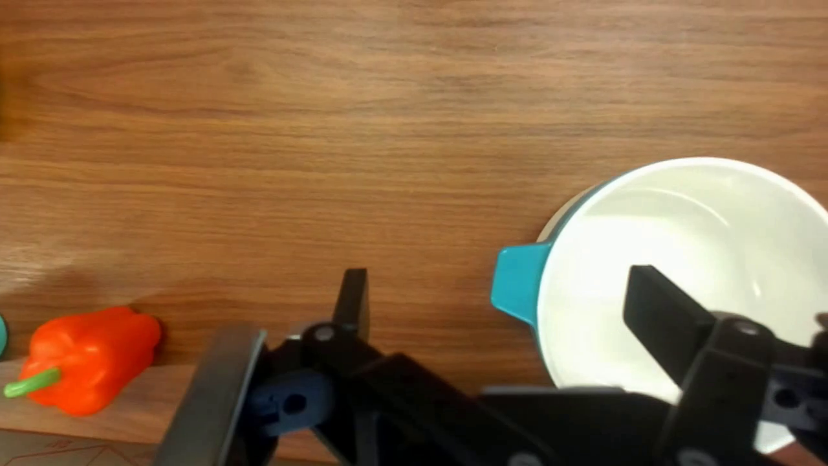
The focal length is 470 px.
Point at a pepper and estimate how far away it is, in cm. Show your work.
Position in the image: (98, 357)
Edges: (69, 414), (106, 308)
Size in the image = √((106 - 69)² + (414 - 308)²) = 112 px
Actual size ≈ 5.8 cm
Distance from the camera = focal length × actual size / size in the image = 470 × 5.8 / 112 = 24.3 cm
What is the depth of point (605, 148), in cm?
26.2
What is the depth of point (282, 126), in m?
0.278
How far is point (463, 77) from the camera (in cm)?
26.7
